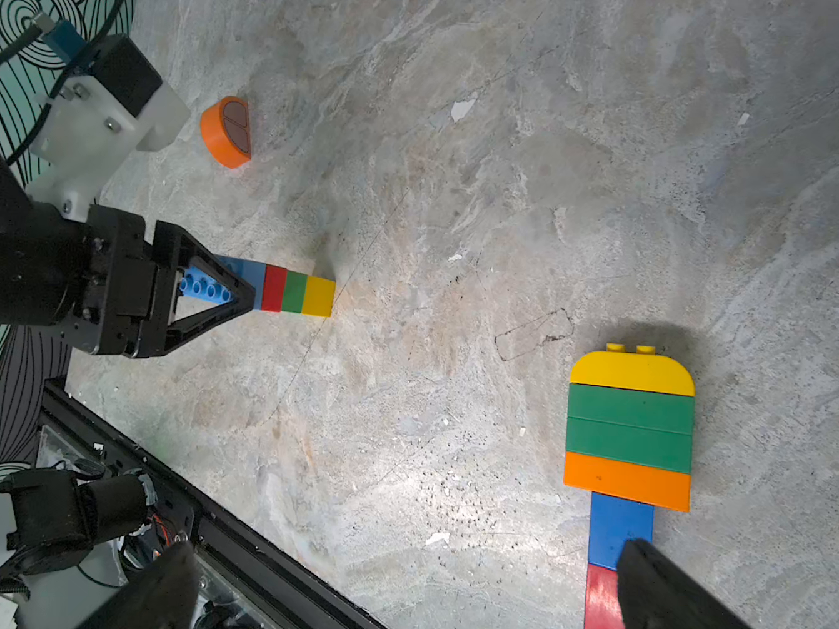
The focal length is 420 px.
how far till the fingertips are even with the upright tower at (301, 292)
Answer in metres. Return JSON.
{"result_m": 0.264}
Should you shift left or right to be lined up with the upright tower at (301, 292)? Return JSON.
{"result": "left"}
